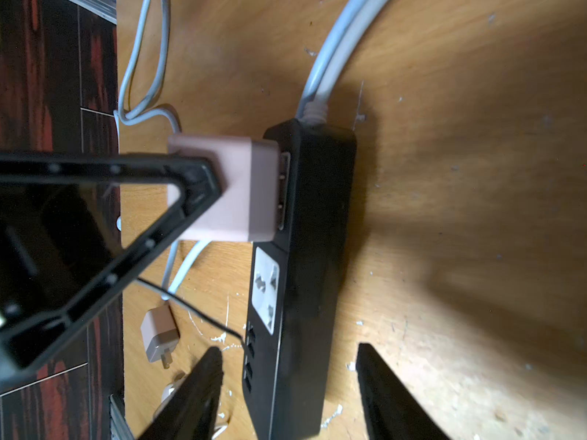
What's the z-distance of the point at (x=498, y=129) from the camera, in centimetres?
9.9 centimetres.

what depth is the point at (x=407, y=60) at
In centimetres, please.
11.8 centimetres.

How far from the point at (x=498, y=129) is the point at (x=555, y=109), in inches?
0.6 inches.

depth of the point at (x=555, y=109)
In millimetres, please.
90 millimetres.

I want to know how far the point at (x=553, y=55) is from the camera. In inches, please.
3.5 inches.

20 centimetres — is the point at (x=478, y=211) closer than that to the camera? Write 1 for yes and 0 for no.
1

